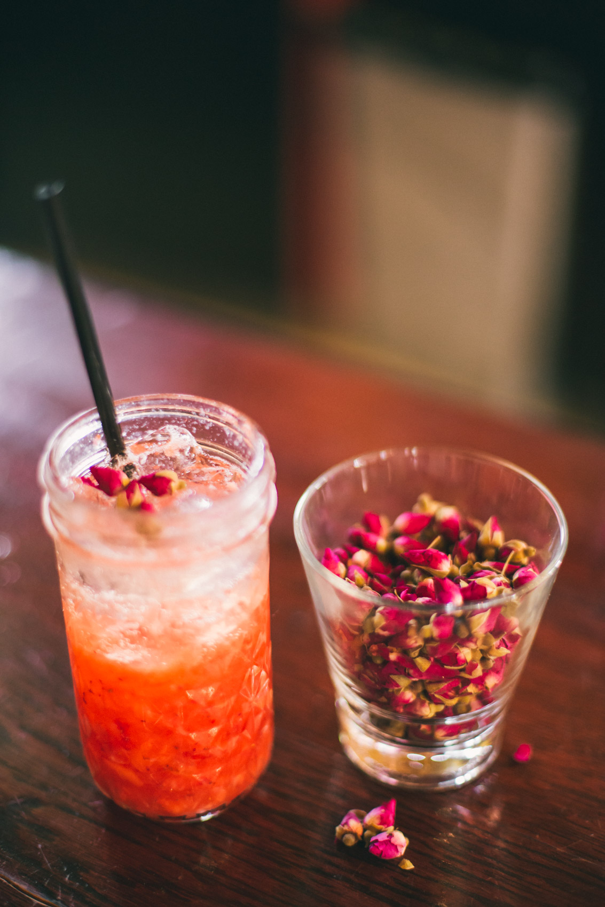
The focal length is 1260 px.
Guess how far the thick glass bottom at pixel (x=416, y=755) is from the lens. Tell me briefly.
Close to 43.1 centimetres.
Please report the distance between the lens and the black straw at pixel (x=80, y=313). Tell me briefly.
Close to 39.2 centimetres.
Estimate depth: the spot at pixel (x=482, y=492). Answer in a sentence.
It's roughly 47.9 centimetres from the lens.
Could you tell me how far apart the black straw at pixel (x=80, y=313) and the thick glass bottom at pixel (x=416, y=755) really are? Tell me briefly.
18.6 centimetres
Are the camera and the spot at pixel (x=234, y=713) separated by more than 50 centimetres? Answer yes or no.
No
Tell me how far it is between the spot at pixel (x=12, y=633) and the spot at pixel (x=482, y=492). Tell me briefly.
Somewhere around 19.0 centimetres.
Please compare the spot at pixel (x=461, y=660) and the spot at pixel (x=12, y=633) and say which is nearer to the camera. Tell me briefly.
Closer: the spot at pixel (x=461, y=660)
